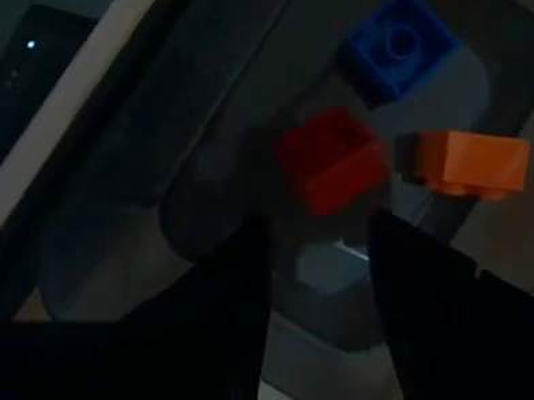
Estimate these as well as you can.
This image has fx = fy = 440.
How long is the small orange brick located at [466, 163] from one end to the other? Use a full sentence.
The length of the small orange brick located at [466, 163] is about 0.043 m.
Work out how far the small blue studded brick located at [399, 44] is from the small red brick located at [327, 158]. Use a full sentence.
The small red brick located at [327, 158] lies at a distance from the small blue studded brick located at [399, 44] of about 0.052 m.
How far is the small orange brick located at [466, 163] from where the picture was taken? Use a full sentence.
The camera is separated from the small orange brick located at [466, 163] by 0.161 m.
